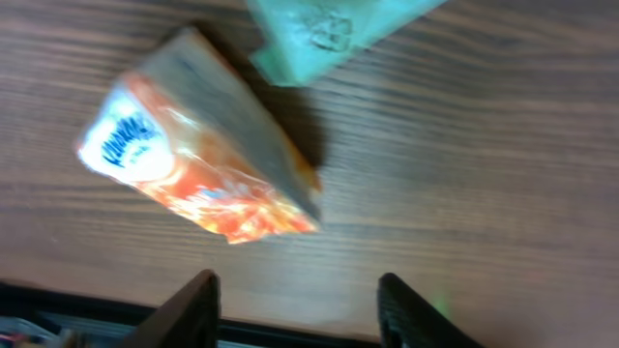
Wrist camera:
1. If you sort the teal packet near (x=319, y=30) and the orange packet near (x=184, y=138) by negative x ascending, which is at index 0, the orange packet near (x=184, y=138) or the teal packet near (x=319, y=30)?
the teal packet
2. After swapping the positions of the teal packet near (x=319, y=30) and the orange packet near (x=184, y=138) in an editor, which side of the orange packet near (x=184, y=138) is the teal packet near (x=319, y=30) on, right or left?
left
